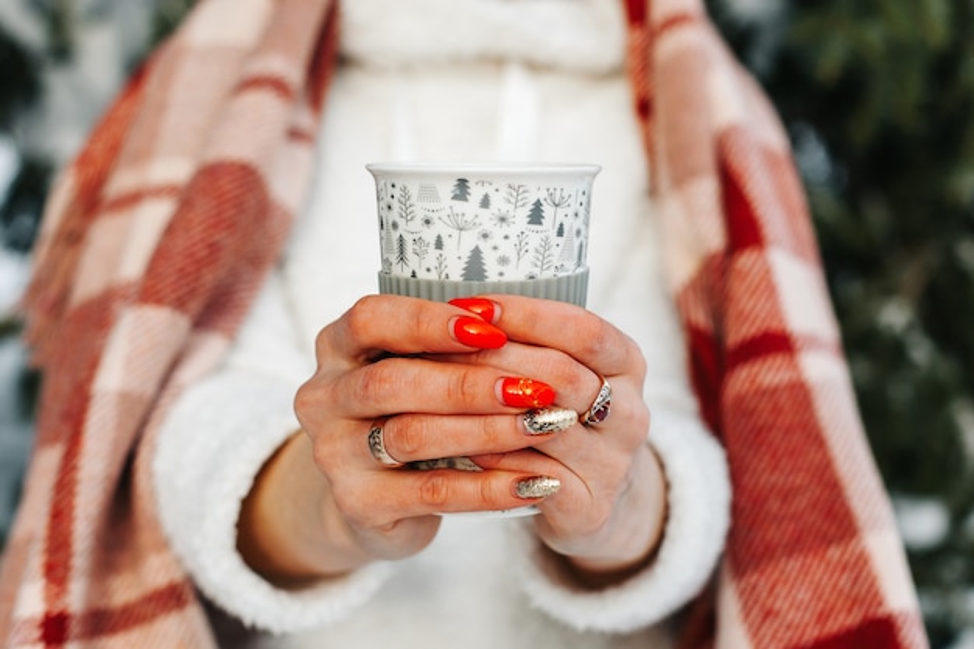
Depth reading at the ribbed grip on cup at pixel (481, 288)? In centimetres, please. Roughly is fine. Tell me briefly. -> 52 cm, roughly.
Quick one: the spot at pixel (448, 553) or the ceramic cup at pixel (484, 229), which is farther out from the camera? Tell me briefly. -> The spot at pixel (448, 553).
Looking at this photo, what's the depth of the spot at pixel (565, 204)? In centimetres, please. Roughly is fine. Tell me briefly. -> Roughly 52 cm from the viewpoint.
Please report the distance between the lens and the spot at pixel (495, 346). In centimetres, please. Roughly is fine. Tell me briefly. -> I'd say 52 cm.
